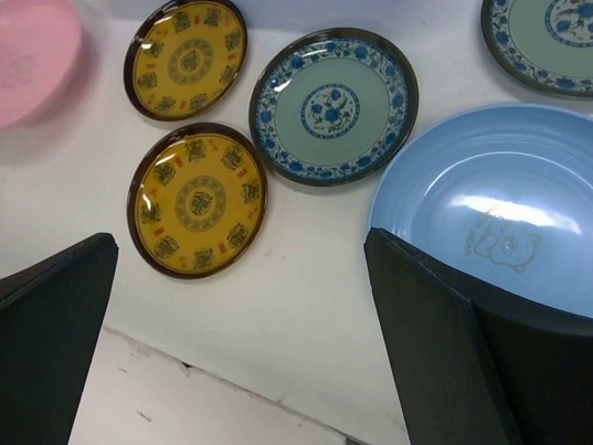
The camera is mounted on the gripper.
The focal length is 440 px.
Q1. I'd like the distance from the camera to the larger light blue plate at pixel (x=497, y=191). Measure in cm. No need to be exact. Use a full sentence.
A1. Along the camera's viewing axis, the larger light blue plate at pixel (x=497, y=191) is 34 cm out.

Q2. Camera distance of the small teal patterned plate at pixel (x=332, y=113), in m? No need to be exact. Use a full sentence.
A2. From the viewpoint of this photo, the small teal patterned plate at pixel (x=332, y=113) is 0.41 m away.

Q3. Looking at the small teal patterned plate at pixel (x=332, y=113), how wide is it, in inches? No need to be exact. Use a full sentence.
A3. The width of the small teal patterned plate at pixel (x=332, y=113) is 6 in.

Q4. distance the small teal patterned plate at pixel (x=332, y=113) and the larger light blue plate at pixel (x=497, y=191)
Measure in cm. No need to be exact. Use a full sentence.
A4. The actual distance between the small teal patterned plate at pixel (x=332, y=113) and the larger light blue plate at pixel (x=497, y=191) is close to 15 cm.

